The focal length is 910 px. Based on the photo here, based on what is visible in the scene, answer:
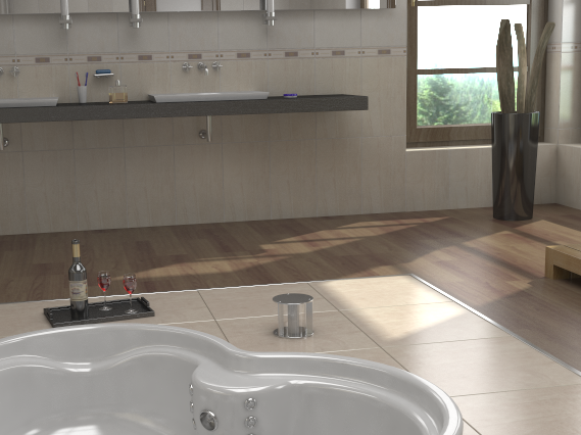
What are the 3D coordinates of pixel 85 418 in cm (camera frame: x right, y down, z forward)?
(-77, 75, 335)

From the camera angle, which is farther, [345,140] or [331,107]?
[345,140]

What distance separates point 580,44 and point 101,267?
141 inches

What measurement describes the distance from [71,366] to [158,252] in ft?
4.96

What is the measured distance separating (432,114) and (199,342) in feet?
11.0

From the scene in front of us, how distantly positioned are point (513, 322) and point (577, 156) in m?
2.83

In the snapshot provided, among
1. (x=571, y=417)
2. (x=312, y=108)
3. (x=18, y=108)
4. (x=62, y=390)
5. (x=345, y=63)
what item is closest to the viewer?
(x=571, y=417)

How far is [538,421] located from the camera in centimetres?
250

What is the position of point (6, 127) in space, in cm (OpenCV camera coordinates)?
(-169, -54, 530)

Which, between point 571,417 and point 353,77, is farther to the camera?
point 353,77

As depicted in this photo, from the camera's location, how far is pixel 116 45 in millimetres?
5387

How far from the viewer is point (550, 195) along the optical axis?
6.23 metres

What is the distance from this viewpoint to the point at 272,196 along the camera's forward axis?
576 cm

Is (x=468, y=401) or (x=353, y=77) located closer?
(x=468, y=401)

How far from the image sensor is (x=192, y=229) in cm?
549

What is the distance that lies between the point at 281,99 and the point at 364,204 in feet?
3.58

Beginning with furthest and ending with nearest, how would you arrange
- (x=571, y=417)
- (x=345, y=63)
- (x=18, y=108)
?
(x=345, y=63)
(x=18, y=108)
(x=571, y=417)

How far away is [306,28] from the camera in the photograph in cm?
565

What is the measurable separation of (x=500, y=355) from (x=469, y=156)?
10.3ft

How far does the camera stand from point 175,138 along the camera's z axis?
18.2 ft

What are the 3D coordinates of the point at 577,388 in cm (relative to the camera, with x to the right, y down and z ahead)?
(85, 51, 274)

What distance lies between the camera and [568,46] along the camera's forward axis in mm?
6089

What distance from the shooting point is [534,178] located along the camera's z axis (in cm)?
560
